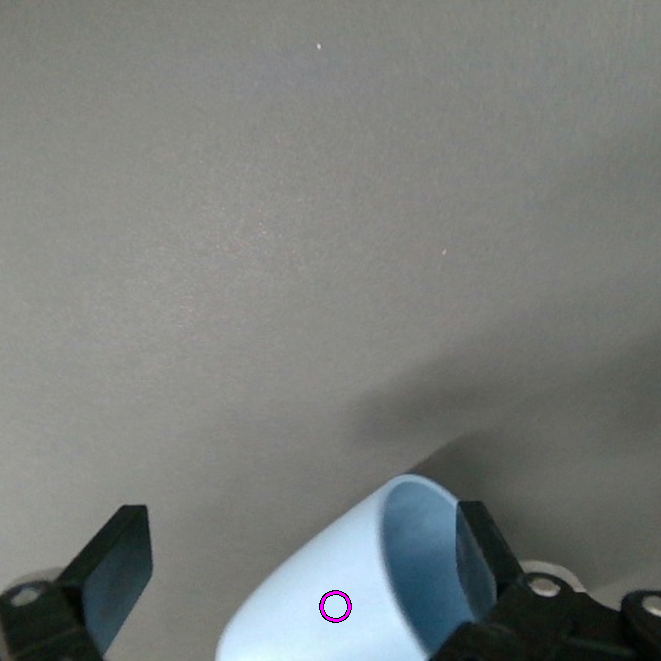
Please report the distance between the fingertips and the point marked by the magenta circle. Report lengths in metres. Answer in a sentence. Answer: From the fingertips, the distance to the point marked by the magenta circle comes to 0.021 m.
